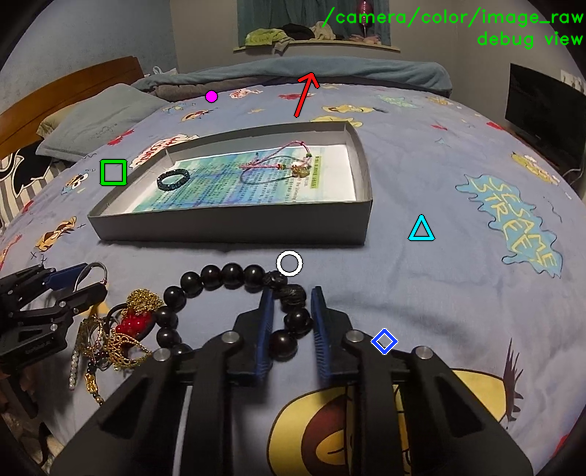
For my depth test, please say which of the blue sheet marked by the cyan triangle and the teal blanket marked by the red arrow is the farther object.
the teal blanket

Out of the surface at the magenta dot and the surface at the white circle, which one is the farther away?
the surface at the magenta dot

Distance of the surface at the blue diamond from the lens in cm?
approx. 10.0 cm

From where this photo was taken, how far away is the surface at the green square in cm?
approx. 36.2 cm

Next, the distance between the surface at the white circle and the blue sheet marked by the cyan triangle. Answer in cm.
approx. 10.7 cm

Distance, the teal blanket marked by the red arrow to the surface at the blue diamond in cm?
approx. 116.8 cm

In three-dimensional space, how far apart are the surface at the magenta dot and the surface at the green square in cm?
approx. 69.5 cm

